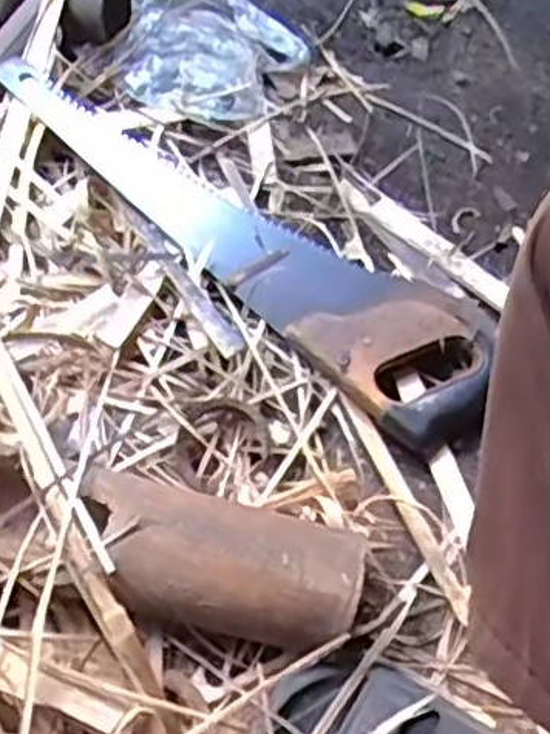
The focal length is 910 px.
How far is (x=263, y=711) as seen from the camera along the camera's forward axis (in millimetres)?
587

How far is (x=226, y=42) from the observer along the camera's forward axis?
35.90 inches

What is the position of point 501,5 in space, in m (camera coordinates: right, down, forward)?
(0.249, -0.398, 0.984)

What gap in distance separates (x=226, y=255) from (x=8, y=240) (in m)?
0.177

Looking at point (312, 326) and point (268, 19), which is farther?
point (268, 19)

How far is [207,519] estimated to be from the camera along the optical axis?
590 millimetres

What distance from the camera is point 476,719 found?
0.622 metres

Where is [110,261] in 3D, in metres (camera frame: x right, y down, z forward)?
(-0.129, -0.083, 0.708)

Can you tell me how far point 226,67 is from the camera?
0.888 meters

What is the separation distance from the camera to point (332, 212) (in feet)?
2.704

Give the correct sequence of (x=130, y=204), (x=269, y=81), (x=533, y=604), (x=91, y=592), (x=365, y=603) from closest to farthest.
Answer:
(x=533, y=604) < (x=91, y=592) < (x=365, y=603) < (x=130, y=204) < (x=269, y=81)

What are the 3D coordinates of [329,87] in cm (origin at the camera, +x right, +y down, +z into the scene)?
(5.5, -28.1, 90.0)

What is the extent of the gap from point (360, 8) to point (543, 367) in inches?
27.24

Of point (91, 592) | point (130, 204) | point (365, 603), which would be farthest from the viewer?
point (130, 204)

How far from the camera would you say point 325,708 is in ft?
1.969

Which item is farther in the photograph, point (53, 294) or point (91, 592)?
point (53, 294)

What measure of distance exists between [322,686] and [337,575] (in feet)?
0.249

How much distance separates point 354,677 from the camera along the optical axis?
609mm

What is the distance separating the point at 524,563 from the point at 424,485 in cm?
24.9

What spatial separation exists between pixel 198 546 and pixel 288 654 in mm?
99

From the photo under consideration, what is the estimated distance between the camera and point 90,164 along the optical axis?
0.773 m

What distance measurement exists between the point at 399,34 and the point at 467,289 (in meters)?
0.338

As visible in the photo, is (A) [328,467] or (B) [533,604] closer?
(B) [533,604]
